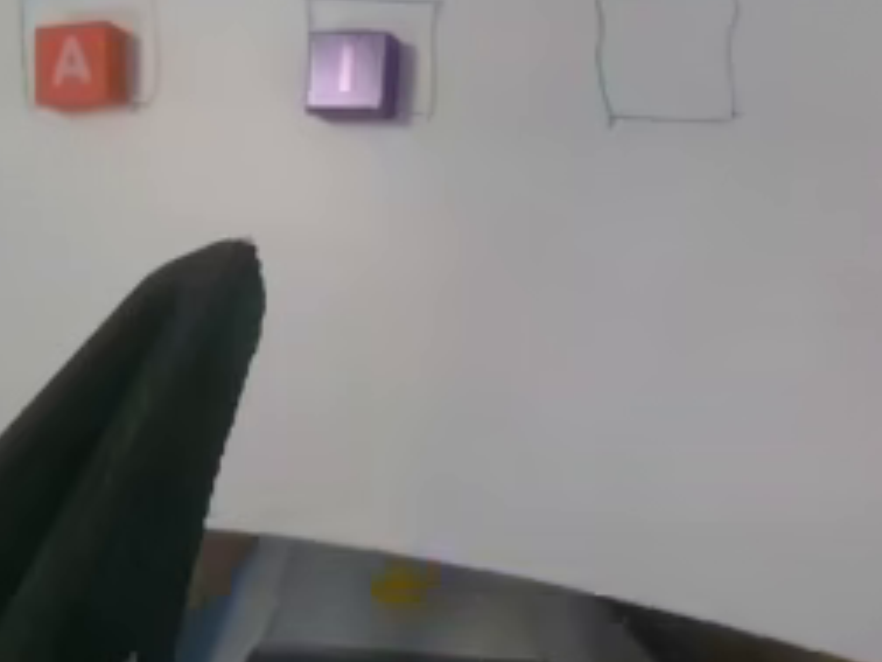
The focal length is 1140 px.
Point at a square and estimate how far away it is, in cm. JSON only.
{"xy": [659, 26], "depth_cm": 40.4}
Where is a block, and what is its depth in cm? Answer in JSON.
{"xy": [85, 50], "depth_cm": 42.7}
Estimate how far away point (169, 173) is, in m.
0.435
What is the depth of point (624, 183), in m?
0.404
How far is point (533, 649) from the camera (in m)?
0.410
